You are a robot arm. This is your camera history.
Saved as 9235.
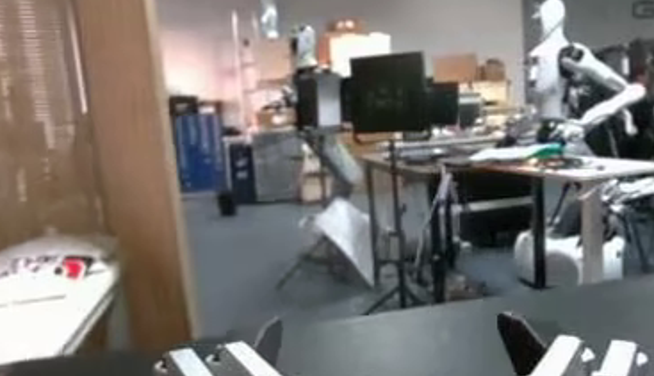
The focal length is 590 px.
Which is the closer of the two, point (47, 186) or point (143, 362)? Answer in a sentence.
I'd say point (143, 362).
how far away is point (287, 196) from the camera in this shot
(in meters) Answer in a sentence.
That's 6.54 m.
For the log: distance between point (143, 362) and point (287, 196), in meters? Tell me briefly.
5.90 m
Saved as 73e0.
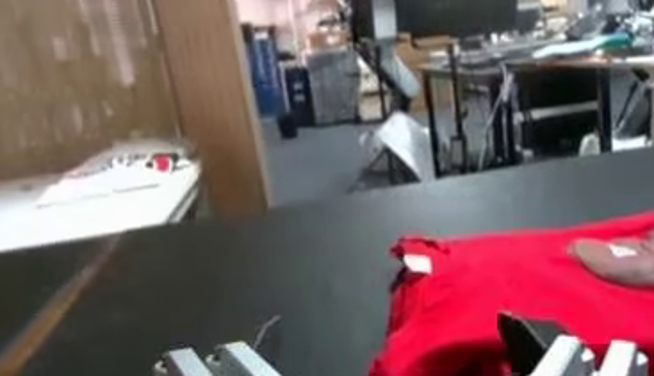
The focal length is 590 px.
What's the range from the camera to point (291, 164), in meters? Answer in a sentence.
The depth is 4.87 m.
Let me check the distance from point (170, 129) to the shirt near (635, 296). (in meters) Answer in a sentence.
They're about 1.30 m apart.
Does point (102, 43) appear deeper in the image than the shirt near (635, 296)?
Yes.
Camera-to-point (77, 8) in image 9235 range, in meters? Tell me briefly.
1.38 m.
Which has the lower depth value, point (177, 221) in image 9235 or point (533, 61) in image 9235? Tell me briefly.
Point (177, 221) in image 9235, I think.
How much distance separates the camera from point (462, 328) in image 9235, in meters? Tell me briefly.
0.66 m from the camera.
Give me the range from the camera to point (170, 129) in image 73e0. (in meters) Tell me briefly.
1.49 m from the camera.
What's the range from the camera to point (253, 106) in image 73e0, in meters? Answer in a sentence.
The depth is 1.16 m.
